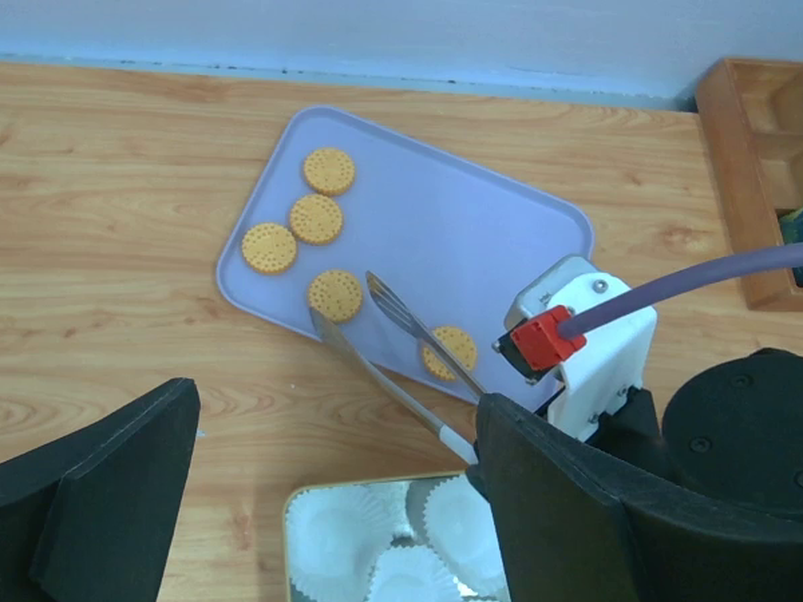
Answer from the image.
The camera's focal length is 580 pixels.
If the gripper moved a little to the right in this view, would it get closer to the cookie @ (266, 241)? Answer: No
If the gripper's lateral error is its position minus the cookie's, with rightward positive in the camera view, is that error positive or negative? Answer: Positive
